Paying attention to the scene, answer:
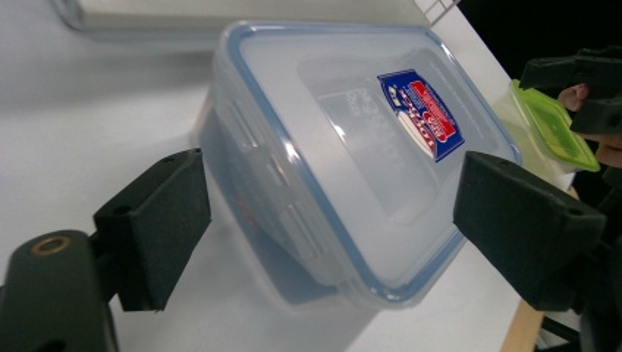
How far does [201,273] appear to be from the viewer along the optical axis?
140 mm

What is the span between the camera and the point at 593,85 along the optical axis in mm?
262

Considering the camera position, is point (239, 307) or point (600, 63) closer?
point (239, 307)

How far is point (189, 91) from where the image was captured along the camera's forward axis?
0.179 m

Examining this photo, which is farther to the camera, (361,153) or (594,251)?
(361,153)

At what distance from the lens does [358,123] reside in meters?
0.140

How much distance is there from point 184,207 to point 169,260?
14mm

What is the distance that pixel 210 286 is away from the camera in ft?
0.457

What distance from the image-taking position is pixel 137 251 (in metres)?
0.067

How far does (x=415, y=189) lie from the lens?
14.1 cm

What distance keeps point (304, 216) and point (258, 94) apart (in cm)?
4.7

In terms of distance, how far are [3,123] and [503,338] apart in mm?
317

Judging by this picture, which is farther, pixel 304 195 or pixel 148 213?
pixel 304 195

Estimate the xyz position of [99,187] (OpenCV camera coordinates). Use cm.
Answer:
(-8.9, 0.5, 13.2)

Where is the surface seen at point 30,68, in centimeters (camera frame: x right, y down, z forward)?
(-12.3, -4.7, 13.8)

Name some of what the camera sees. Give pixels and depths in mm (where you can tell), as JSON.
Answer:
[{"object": "blue-and-red label", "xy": [424, 113], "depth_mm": 173}, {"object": "container lid", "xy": [351, 147], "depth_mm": 131}, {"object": "green lid", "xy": [550, 125]}]

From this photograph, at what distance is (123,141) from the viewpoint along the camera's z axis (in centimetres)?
14.7

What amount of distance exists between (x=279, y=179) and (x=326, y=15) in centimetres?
21.3
